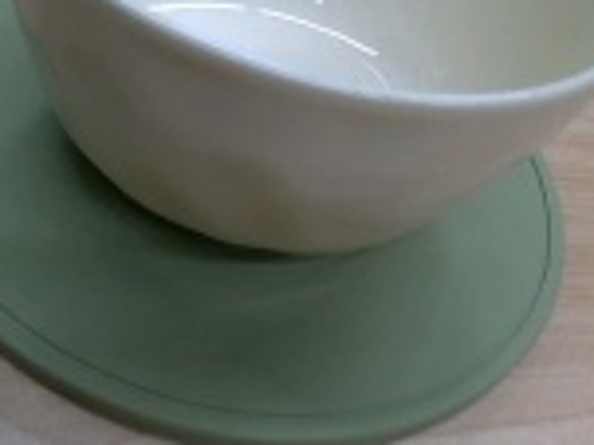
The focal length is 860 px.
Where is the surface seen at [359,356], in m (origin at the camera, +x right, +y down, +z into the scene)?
(0.012, 0.027, 0.171)

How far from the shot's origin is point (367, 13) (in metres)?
0.214

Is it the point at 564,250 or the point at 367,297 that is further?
the point at 564,250

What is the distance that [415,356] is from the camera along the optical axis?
6.88 inches

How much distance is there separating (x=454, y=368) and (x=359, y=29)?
0.285 ft

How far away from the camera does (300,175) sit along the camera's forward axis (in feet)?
0.437

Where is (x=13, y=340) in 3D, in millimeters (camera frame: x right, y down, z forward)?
(-52, 22, 151)

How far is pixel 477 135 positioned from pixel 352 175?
0.062 ft

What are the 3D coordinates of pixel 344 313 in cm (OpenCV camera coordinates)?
(0.9, 1.9, 17.7)

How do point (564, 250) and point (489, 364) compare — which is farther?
point (564, 250)

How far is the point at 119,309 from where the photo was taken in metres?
0.162

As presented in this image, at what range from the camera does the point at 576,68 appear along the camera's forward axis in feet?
0.561

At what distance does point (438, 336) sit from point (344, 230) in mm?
40

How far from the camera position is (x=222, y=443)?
0.500 ft

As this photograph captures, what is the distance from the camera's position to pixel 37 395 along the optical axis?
15.0cm

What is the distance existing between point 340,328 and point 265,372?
0.066ft

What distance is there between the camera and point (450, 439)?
0.170 m

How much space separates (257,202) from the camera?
0.142m

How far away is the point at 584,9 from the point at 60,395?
0.411ft

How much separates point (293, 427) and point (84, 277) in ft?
0.163
